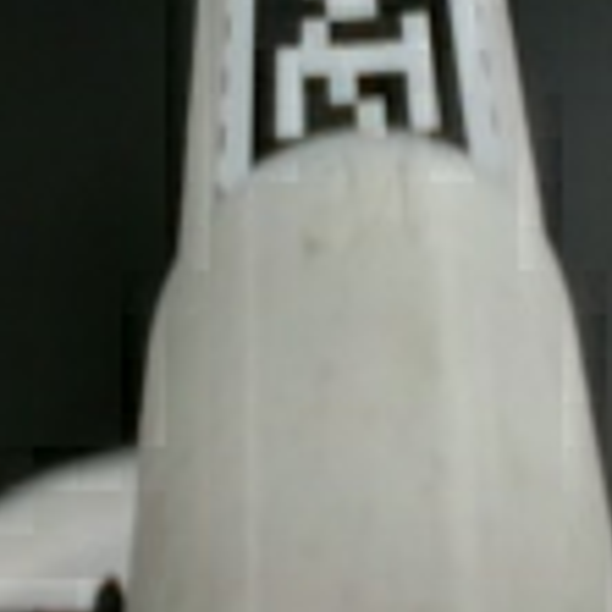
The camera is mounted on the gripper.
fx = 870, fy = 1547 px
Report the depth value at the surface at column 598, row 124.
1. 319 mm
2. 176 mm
2. 176 mm
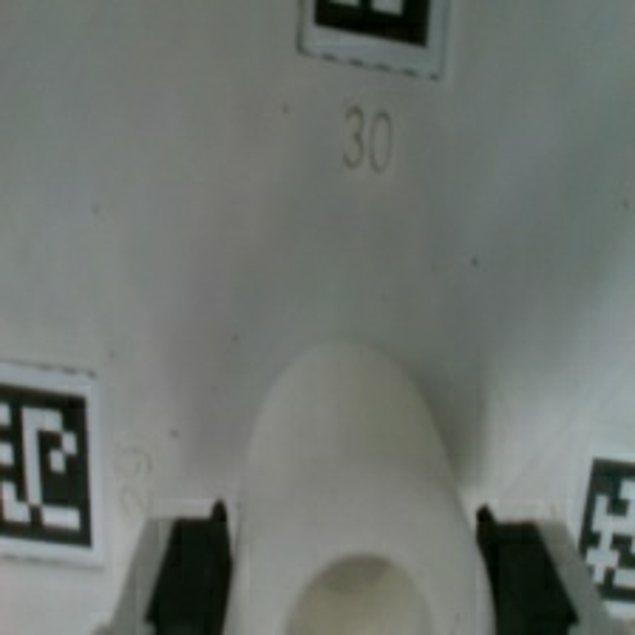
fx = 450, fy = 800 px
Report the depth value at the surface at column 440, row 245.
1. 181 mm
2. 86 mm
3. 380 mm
2. 86 mm
